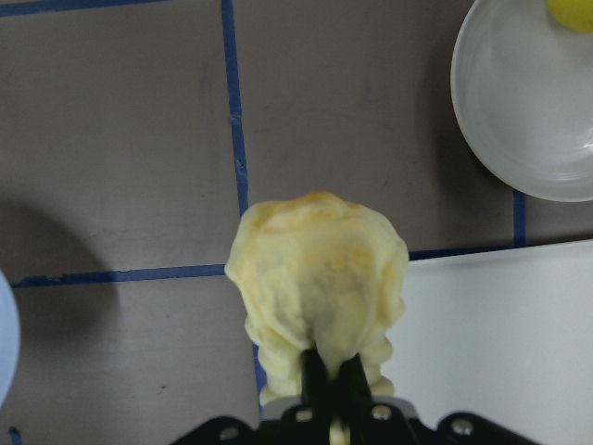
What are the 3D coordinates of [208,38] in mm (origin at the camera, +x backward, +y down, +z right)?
(-365, -156, -77)

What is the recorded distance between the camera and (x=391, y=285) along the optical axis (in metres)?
0.167

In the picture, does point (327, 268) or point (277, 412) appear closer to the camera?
point (277, 412)

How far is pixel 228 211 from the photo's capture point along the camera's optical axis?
1.256 feet

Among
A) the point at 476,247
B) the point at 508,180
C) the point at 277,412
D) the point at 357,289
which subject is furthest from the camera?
the point at 476,247

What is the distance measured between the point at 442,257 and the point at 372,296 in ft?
0.783

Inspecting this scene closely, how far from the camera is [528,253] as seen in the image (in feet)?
1.235

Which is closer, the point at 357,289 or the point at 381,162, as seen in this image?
the point at 357,289

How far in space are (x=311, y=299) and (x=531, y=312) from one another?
30.1cm

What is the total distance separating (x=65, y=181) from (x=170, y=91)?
12.4cm

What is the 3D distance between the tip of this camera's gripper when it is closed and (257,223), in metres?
0.068

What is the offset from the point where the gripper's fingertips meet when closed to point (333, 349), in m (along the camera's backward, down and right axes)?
(0.006, -0.012, 0.001)

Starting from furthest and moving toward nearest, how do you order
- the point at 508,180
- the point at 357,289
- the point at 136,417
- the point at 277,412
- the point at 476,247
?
1. the point at 136,417
2. the point at 476,247
3. the point at 508,180
4. the point at 357,289
5. the point at 277,412

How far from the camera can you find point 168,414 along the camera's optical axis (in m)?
0.409

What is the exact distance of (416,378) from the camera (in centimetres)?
39.4

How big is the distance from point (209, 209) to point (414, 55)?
0.719 ft

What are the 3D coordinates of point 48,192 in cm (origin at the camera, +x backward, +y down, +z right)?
(-38.5, -2.7, -22.4)

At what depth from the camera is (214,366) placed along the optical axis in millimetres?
401

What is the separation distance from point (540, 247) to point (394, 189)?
0.137m

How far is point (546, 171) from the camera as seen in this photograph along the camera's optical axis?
36.5cm

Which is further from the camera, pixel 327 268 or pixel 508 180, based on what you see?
pixel 508 180

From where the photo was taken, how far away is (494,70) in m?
0.356

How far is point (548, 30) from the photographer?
1.149ft

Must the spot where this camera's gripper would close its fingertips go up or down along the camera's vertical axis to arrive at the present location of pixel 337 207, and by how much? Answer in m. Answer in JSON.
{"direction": "up", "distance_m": 0.064}

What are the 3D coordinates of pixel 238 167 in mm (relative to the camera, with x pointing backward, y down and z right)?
(-378, -48, -52)

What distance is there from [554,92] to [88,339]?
46.5 cm

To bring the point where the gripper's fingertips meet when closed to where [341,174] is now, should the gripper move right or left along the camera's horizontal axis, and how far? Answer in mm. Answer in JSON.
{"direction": "right", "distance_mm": 26}
